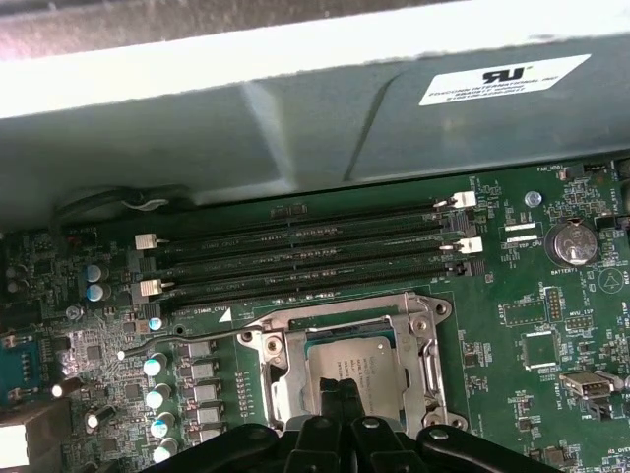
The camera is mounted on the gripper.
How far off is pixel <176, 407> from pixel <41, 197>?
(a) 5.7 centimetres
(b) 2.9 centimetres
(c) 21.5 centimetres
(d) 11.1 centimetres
(d) 11.1 centimetres

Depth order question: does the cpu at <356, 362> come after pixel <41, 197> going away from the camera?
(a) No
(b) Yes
(b) Yes

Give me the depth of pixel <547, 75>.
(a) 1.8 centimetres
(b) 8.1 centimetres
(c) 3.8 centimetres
(b) 8.1 centimetres

